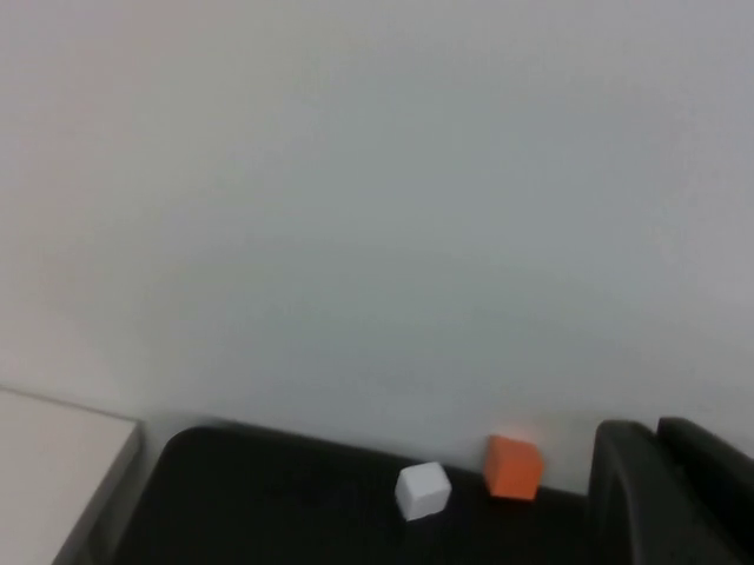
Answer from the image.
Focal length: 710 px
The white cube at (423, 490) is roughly 4.8 cm across.
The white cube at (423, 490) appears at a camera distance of 57.2 cm.
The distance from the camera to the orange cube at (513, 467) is 60.0 cm.
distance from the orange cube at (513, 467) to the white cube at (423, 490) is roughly 8.3 cm
